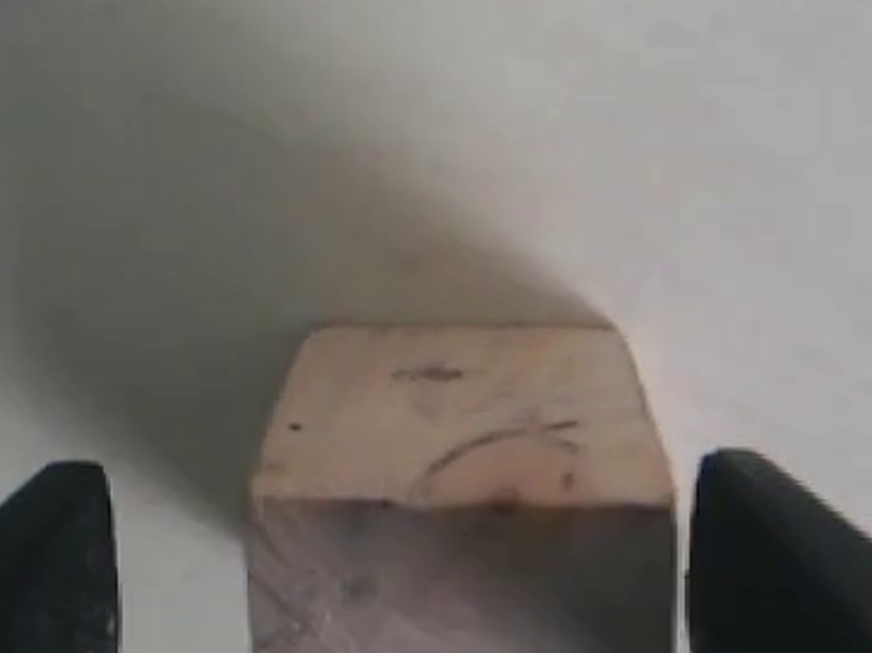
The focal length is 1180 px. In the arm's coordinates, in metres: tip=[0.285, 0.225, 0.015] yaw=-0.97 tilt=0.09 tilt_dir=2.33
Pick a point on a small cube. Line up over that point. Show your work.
Small cube: pixel (467, 574)
Where the gripper would land: (402, 548)
Error right in the image: about 0.007 m
Error up in the image: about 0.006 m (measured parallel to the ground, though from here the point appears below the landing spot)
Image right, in the arm's axes = (cos(yaw), sin(yaw)) = (cos(-0.97), sin(-0.97)) = (0.565, -0.825)
Image up, in the arm's axes = (-sin(yaw), cos(yaw)) = (0.825, 0.565)
Move = error right * image right + error up * image up = 0.007 * (0.565, -0.825) + 0.006 * (0.825, 0.565) = (0.009, -0.002) m
New position = tip + move = (0.285, 0.225) + (0.009, -0.002) = (0.294, 0.223) m
Length of the move = sqrt(0.009^2 + (-0.002)^2) = 0.009 m
Lined up before the move (within 0.02 m)? 0.009 < 0.02, so yes
